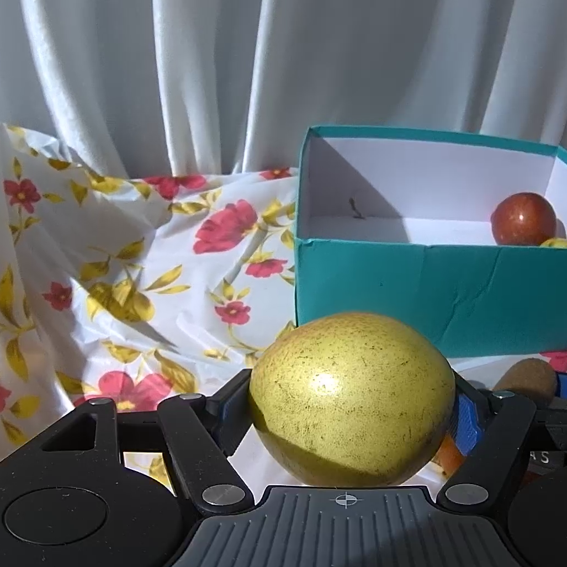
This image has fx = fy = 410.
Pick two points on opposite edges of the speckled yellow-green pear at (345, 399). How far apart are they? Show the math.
Actual span ≈ 6.0 cm
Endpoints: (249, 399), (454, 399)
Apparent span = 454 − 249 = 205 px
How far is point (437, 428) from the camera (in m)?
0.108
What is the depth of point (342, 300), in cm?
26.8
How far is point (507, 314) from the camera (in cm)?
28.2
